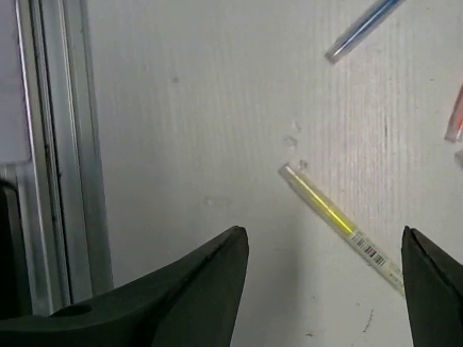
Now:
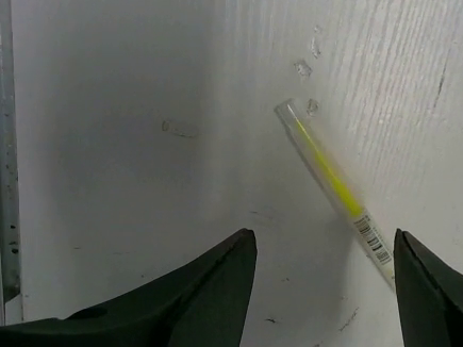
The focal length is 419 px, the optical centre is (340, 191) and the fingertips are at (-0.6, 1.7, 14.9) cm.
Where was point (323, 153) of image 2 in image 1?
[317, 194]
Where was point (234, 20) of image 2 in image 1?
[240, 120]
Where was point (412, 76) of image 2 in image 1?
[365, 129]
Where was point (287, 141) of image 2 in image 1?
[291, 191]
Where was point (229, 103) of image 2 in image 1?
[247, 175]
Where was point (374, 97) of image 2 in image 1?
[343, 149]
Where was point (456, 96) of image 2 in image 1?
[398, 136]
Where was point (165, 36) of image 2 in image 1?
[198, 141]
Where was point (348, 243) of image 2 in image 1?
[351, 257]
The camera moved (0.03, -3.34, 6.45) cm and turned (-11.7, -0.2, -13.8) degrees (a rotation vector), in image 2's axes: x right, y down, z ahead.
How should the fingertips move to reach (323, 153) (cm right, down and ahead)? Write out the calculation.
Match in image 1: (317, 194)
Lens distortion: small
With the camera's turn undone = (317, 194) rotated by (11.7, 0.2, 13.8) degrees = (328, 103)
Parallax in y = 103 − 153 = -50 px
Pixels from centre = 103 − 191 = -88 px
Depth = (focal length × move down − pixels from centre × move ahead) ÷ parallax = (419 × (-3.34) − (-88) × 6.45) ÷ (-50) = (-1399.46 − (-567.6)) ÷ (-50) = -831.86 ÷ (-50) = 16.6 cm
Right of the camera = (x − centre x) × depth ÷ focal length = (323 − 340) × 16.6 ÷ 419 = -0.7 cm
Down from the camera = (y − centre y) × depth ÷ focal length = (153 − 191) × 16.6 ÷ 419 = -1.5 cm
Offset = (right, down, depth) − fingertips = (-0.7, -1.5, 16.6) − (-0.6, 1.7, 14.9) = (-0.1, -3.2, 1.7) cm
Between the fingers? no
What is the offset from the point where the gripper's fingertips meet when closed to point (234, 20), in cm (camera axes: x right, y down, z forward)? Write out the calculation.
Match in image 1: (240, 120)
Lens distortion: small
With the camera's turn undone = (240, 120) rotated by (11.7, 0.2, 13.8) degrees = (267, 5)
Parallax in x = 267 − 234 = 33 px
Pixels from centre = 267 − 340 = -73 px
Depth = (focal length × move right − pixels from centre × move ahead) ÷ parallax = (419 × 0.03 − (-73) × 6.45) ÷ 33 = (12.57 − (-470.85)) ÷ 33 = 483.42 ÷ 33 = 14.6 cm
Right of the camera = (x − centre x) × depth ÷ focal length = (234 − 340) × 14.6 ÷ 419 = -3.7 cm
Down from the camera = (y − centre y) × depth ÷ focal length = (20 − 191) × 14.6 ÷ 419 = -6.0 cm
Offset = (right, down, depth) − fingertips = (-3.7, -6.0, 14.6) − (-0.6, 1.7, 14.9) = (-3.1, -7.7, -0.3) cm
Between the fingers? no
